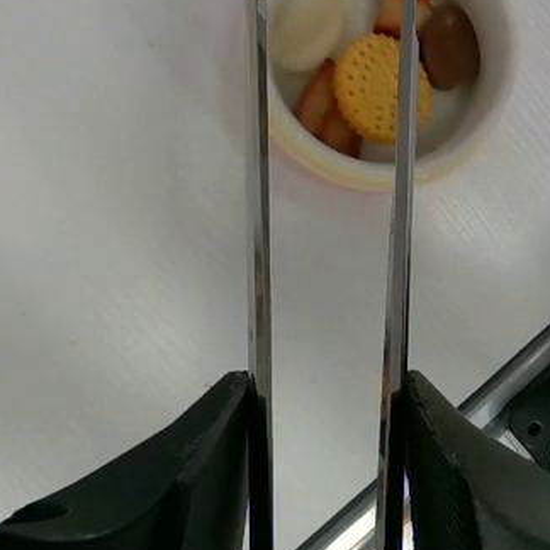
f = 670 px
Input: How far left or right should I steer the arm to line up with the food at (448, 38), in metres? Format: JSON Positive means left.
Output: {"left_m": -0.054}
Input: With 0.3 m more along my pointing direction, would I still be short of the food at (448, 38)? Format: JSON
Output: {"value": false}
